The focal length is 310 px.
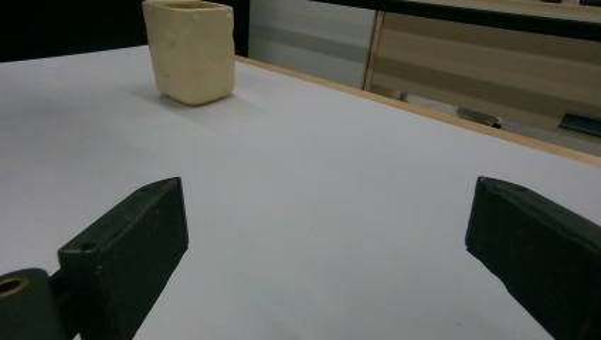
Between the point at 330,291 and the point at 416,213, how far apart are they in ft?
0.337

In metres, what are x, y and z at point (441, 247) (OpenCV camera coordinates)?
(0.096, 0.053, 0.208)

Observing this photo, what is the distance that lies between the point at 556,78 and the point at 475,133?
1071mm

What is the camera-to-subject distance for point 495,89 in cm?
124.5

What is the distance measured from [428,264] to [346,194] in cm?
8.1

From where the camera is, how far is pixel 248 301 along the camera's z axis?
164mm

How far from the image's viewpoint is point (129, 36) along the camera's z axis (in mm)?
1011

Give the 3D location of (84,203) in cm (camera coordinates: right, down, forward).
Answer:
(-15.4, 2.4, 21.9)

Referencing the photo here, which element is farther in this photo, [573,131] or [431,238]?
[573,131]

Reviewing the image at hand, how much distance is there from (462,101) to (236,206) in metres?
1.383

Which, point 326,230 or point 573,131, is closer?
point 326,230

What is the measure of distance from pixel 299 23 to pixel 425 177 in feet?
4.963

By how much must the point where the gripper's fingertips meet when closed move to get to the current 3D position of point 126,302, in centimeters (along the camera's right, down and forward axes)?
(-4.5, 2.2, -4.8)

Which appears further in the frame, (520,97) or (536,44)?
(520,97)

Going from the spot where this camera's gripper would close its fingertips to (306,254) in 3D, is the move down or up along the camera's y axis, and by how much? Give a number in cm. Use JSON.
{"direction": "down", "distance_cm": 4.7}

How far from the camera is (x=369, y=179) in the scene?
273 mm

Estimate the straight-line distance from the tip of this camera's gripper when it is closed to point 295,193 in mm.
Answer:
137

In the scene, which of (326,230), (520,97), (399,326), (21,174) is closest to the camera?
(399,326)

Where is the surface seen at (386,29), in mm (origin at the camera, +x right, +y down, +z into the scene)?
(392, -638, 1392)

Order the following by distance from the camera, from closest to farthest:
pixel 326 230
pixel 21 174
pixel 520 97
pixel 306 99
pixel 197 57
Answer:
1. pixel 326 230
2. pixel 21 174
3. pixel 197 57
4. pixel 306 99
5. pixel 520 97

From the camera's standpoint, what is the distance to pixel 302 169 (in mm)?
279

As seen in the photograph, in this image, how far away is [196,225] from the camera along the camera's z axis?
20.8 cm

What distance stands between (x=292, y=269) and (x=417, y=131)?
0.843ft

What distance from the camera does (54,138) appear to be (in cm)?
29.1

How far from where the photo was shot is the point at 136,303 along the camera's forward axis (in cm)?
6.8

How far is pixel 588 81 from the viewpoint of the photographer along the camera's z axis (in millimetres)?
1065

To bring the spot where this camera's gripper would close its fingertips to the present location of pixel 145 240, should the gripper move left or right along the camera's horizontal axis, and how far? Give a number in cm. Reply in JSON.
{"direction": "left", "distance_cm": 4.5}
